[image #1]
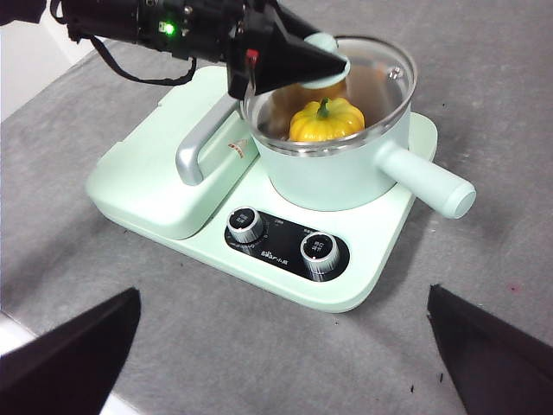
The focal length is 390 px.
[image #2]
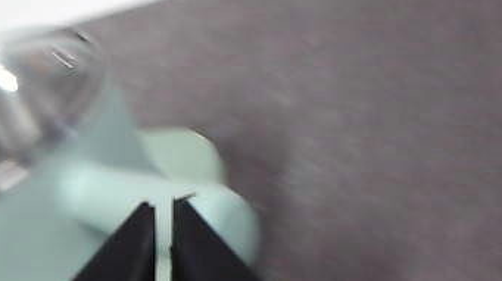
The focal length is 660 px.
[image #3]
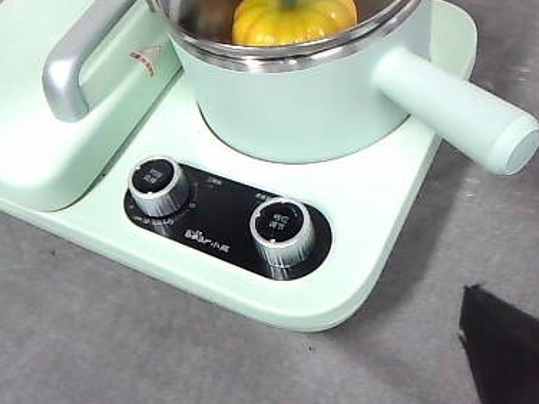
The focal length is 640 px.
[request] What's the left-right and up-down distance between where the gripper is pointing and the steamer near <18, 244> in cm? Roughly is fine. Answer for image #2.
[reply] Correction is 6 cm to the left and 10 cm down.
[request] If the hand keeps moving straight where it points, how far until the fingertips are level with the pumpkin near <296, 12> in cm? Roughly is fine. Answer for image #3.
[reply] 30 cm.
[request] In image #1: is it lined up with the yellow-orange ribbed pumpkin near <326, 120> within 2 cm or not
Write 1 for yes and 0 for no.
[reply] 0
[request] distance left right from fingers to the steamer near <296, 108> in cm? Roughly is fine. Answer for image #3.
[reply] 4 cm to the right or so.
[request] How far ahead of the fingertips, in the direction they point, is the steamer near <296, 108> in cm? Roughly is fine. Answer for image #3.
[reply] Estimated 23 cm.
